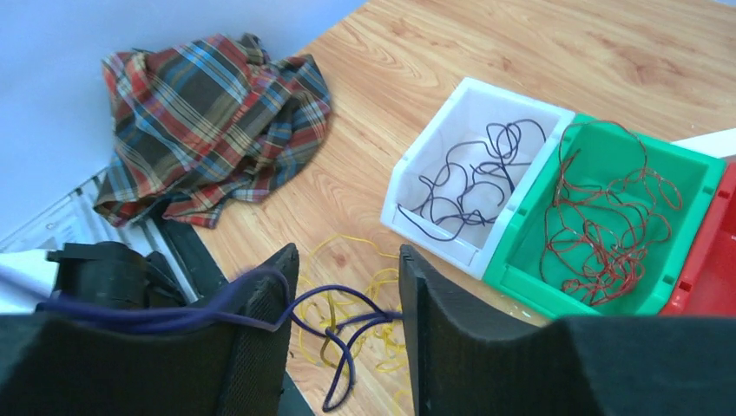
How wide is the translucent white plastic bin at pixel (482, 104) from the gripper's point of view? 11.8 centimeters
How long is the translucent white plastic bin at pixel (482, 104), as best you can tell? 18.4 centimeters
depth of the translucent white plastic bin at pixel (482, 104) 40.3 centimeters
